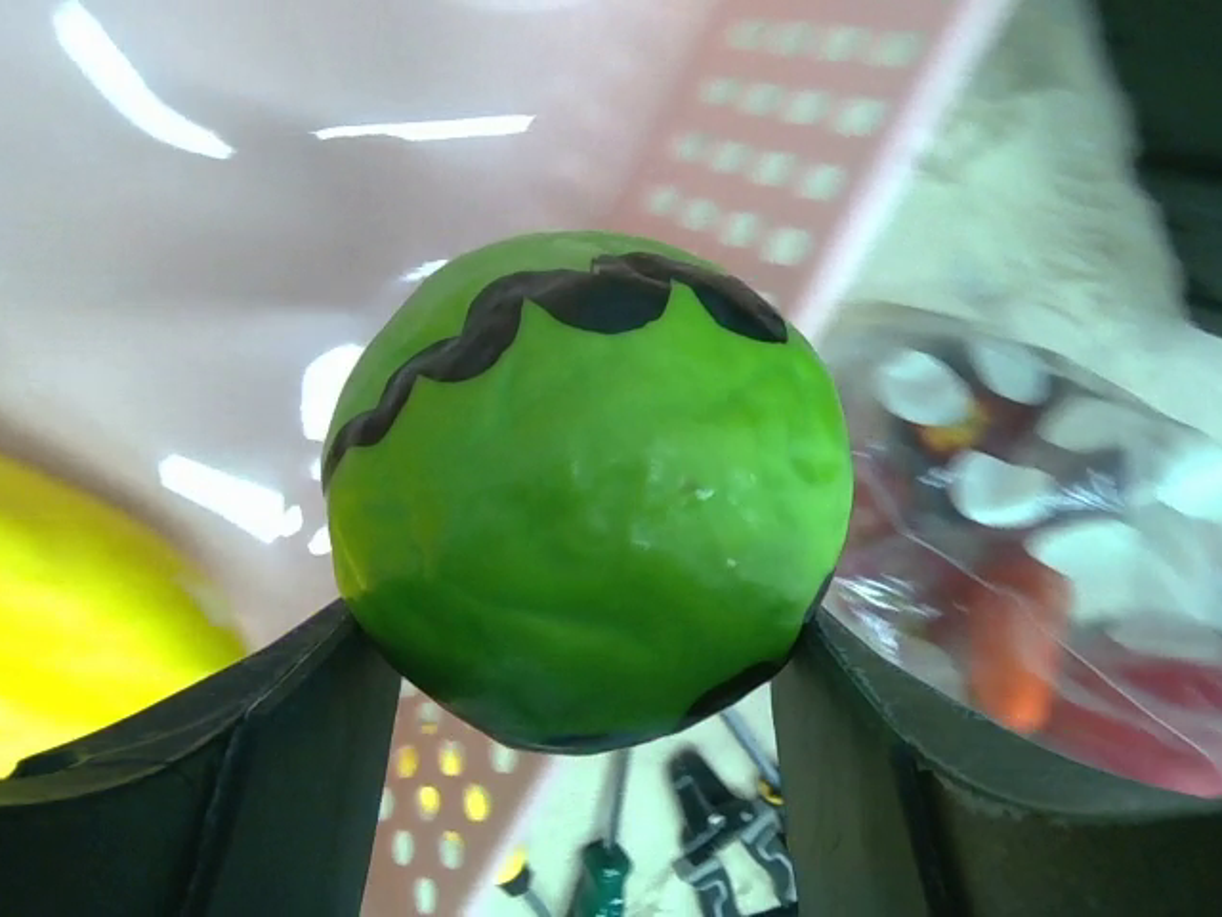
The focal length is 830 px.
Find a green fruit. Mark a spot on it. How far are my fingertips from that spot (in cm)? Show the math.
Where the fingertips would meet: at (590, 599), depth: about 14.8 cm
Green fruit: at (589, 453), depth: about 9.5 cm
Ahead = object depth - fingertip depth = 9.5 - 14.8 = -5.3 cm
Right of the fingertips: about 0.2 cm
Down from the fingertips: about -2.5 cm
Total distance = sqrt(ahead^2 + right^2 + down^2) = sqrt((-5.3)^2 + 0.2^2 + (-2.5)^2) = 5.9 cm
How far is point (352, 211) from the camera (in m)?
0.192
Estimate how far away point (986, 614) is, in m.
0.249
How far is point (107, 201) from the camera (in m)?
0.166
